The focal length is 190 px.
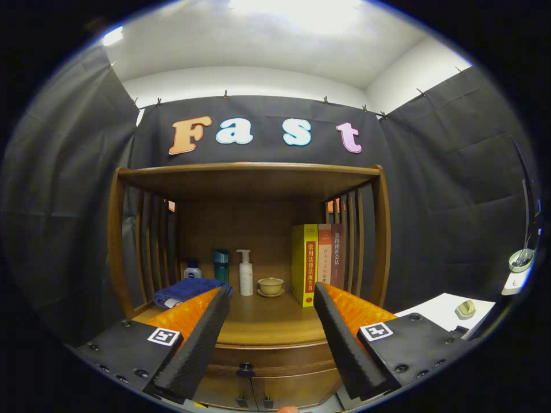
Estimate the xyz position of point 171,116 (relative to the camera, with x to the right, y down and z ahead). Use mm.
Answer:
(-726, -743, 1035)

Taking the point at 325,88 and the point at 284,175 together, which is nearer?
the point at 284,175

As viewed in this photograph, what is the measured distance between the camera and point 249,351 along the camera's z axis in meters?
0.260

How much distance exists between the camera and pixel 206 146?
103.5cm

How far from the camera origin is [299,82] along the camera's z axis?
1444mm

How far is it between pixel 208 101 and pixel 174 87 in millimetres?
570

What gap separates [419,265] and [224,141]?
1.712 meters

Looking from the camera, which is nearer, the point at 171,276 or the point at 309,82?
the point at 171,276

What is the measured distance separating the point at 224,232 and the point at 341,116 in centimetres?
135.8

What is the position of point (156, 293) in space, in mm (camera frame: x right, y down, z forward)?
(-329, 276, 389)

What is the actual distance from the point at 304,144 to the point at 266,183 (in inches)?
33.21

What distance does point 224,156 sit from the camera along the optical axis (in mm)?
1040

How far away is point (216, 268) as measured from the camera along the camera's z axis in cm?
58.4

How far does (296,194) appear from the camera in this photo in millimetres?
566

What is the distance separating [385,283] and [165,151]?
4.184 ft

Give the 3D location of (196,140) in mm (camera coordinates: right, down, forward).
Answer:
(-488, -479, 1029)

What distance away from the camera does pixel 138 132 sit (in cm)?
97.3

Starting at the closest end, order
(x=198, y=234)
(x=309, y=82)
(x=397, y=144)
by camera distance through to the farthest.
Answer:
(x=198, y=234) < (x=397, y=144) < (x=309, y=82)

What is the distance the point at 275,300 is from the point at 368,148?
1336 millimetres

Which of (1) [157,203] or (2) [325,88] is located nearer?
(1) [157,203]

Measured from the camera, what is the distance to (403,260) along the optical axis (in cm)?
105.8

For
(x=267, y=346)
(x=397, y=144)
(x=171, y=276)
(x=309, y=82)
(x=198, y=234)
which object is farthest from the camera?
(x=309, y=82)

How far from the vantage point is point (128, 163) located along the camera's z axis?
916 mm
